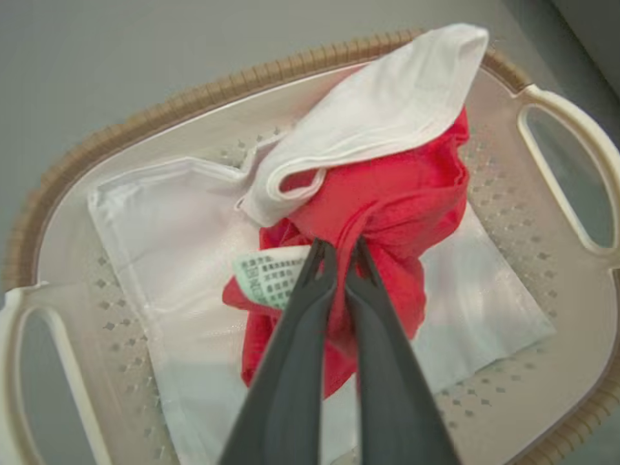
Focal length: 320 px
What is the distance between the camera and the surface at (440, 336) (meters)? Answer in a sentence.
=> Along the camera's viewing axis, the surface at (440, 336) is 0.232 meters out.
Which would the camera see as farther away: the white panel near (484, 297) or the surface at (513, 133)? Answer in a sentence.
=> Of the white panel near (484, 297) and the surface at (513, 133), the more distant from the viewpoint is the white panel near (484, 297).
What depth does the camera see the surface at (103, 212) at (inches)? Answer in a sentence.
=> Along the camera's viewing axis, the surface at (103, 212) is 6.7 inches out.
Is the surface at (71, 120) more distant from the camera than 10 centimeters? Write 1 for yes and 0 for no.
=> 1
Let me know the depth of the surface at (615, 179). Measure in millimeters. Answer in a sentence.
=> The surface at (615, 179) is at a depth of 151 millimeters.
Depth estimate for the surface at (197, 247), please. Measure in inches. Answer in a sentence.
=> The depth of the surface at (197, 247) is 9.0 inches.
